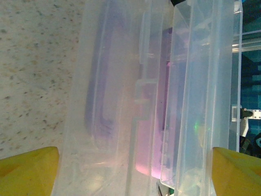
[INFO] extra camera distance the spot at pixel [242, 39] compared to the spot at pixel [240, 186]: 0.602 m.
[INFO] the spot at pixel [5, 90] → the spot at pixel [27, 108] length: 0.022 m.
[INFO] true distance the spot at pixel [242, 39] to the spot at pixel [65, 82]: 0.781 m.
